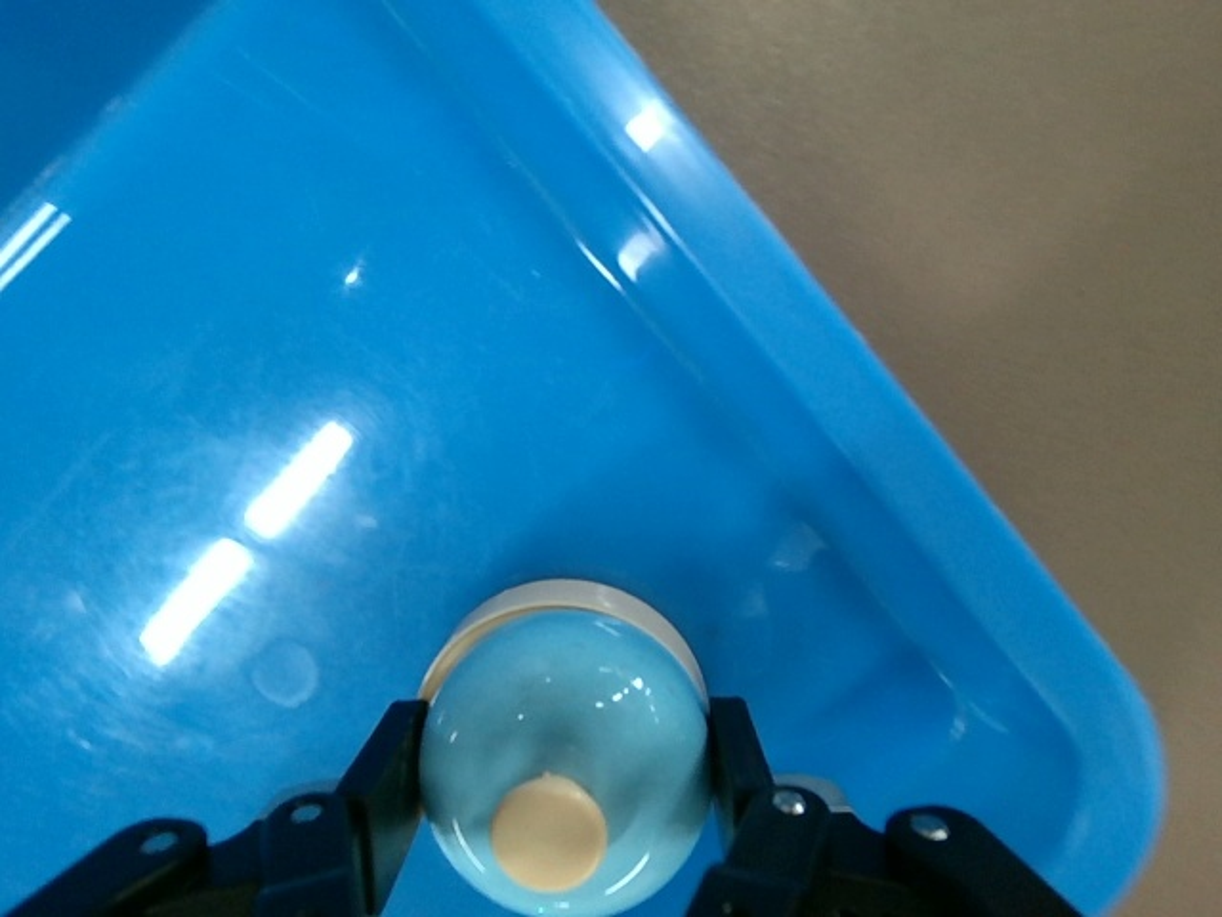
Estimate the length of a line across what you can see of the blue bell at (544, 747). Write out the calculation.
Actual size ≈ 5.4 cm
Edges: (421, 747), (707, 747)
Apparent size = 707 - 421 = 286 px
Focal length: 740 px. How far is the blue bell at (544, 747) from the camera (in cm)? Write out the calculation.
Depth = focal length × actual size / apparent size = 740 × 5.4 / 286 = 14.0 cm
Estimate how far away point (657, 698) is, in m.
0.135
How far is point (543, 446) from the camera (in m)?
0.156
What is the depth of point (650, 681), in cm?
13.6
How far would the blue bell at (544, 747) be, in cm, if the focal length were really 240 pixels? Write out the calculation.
Depth = focal length × actual size / apparent size = 240 × 5.4 / 286 = 4.5 cm
